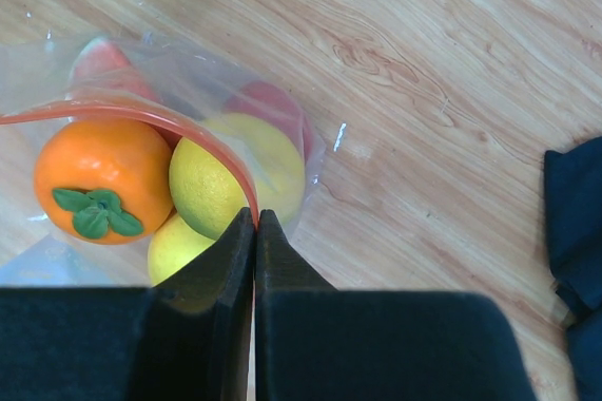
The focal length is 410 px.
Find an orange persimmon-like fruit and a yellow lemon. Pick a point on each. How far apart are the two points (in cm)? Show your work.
Orange persimmon-like fruit: pixel (99, 174), depth ≈ 22.6 cm
Yellow lemon: pixel (204, 185), depth ≈ 22.1 cm
Difference across the image ≈ 5.9 cm
Depth difference = 22.6 - 22.1 = 0.5 cm
Total distance = sqrt(difference across the image^2 + depth difference^2) = sqrt(5.9^2 + 0.5^2) = 5.9 cm
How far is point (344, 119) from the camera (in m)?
0.360
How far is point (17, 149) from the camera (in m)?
0.325
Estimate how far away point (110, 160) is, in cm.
22.8
